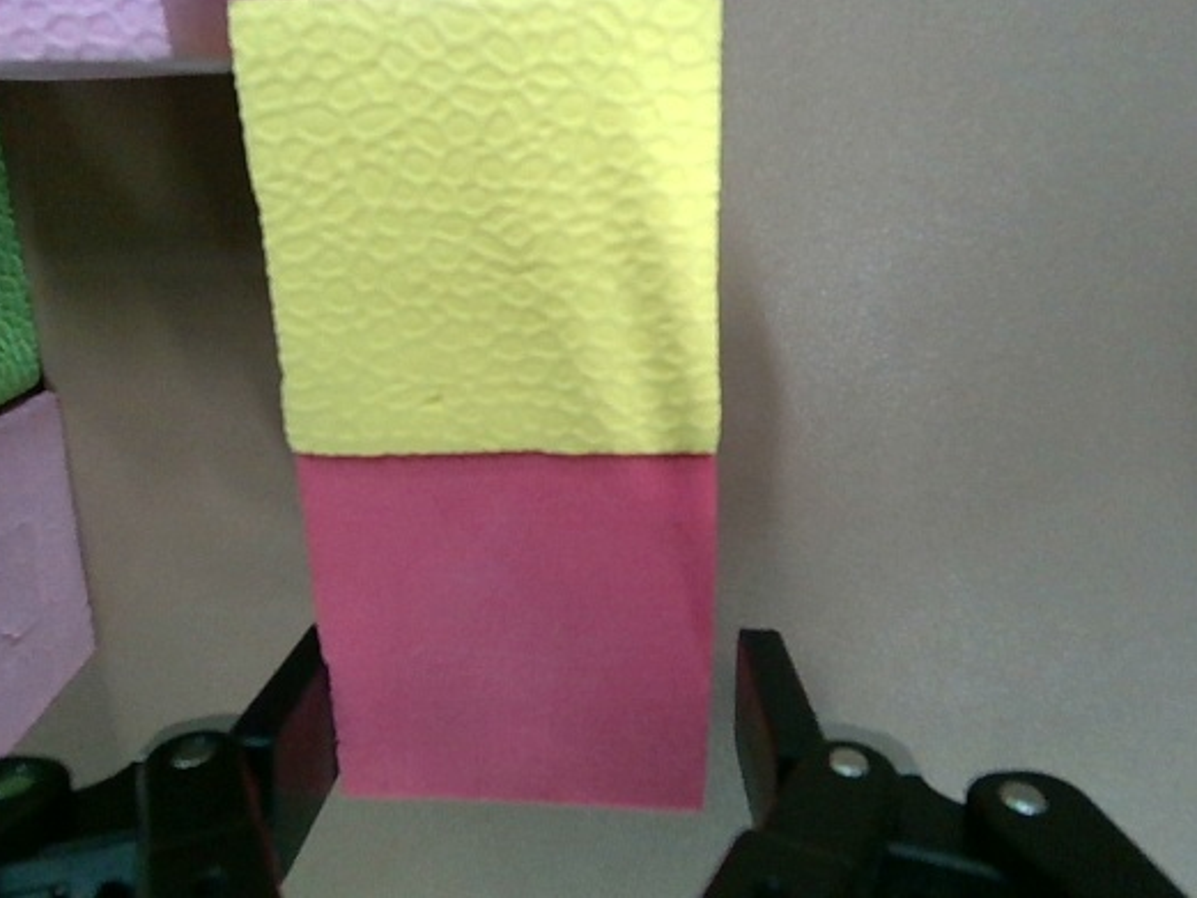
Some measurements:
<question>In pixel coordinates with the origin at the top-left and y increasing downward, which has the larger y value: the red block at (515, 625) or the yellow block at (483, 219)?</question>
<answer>the red block</answer>
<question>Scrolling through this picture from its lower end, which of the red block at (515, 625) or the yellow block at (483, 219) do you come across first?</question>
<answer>the red block</answer>
